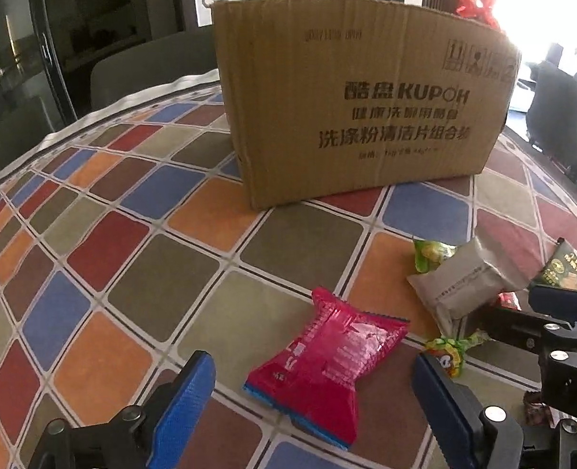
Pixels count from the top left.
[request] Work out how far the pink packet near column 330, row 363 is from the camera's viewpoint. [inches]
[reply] ~4.5 in.
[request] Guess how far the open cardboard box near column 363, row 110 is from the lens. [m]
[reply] ~0.172 m.
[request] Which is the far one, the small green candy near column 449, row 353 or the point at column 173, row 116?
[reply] The point at column 173, row 116.
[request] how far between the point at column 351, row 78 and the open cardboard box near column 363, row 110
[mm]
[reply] ~25 mm.
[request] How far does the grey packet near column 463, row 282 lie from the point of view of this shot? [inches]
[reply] ~5.3 in.
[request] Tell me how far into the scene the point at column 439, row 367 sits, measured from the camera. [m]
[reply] ~0.085 m.
